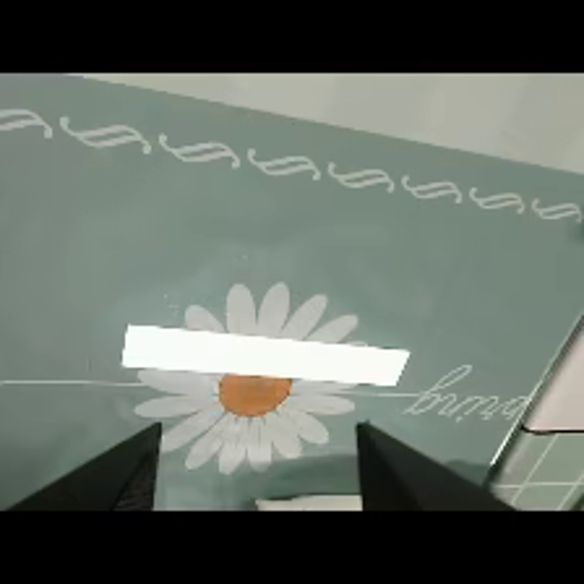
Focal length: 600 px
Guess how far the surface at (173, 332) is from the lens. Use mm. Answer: About 293mm.
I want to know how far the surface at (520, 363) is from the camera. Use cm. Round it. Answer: About 36cm.
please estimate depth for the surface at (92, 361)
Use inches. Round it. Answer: About 11in.
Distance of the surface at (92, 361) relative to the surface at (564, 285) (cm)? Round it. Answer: About 26cm.
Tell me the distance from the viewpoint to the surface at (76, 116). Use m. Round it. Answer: About 0.23m.
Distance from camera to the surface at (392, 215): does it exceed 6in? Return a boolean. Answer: True
